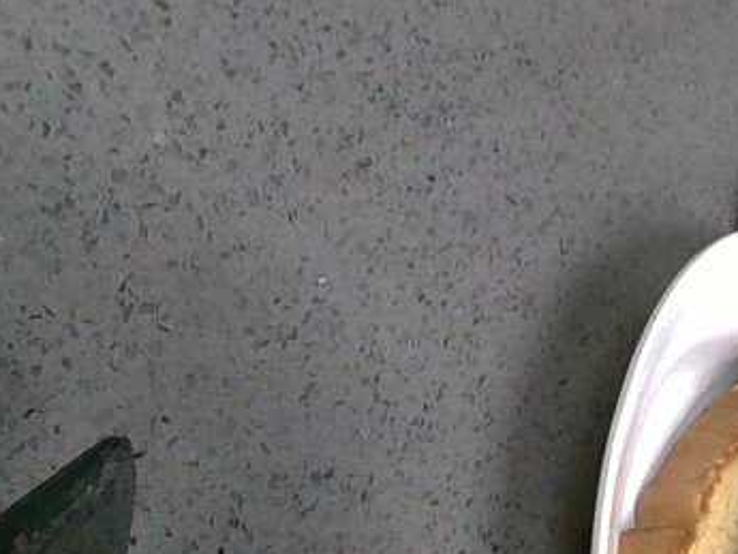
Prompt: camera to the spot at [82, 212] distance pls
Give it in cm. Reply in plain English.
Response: In camera coordinates, the spot at [82, 212] has a depth of 15.7 cm.

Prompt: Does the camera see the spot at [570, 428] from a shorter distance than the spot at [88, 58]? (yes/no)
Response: No

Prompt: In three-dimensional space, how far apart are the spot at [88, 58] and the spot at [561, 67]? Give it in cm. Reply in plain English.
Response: Straight-line distance, the spot at [88, 58] to the spot at [561, 67]: 15.3 cm.

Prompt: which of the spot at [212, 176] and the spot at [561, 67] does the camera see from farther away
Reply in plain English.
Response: Between the spot at [561, 67] and the spot at [212, 176], the one that lies farther from the camera is the spot at [561, 67].

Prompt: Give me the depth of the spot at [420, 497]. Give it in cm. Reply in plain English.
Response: The spot at [420, 497] sits 20.1 cm from the camera.

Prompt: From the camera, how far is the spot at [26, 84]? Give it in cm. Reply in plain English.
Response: The estimated depth of the spot at [26, 84] from the camera is 15.4 cm.

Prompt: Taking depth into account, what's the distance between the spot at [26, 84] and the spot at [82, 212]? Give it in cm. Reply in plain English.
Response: The actual distance between the spot at [26, 84] and the spot at [82, 212] is close to 2.4 cm.

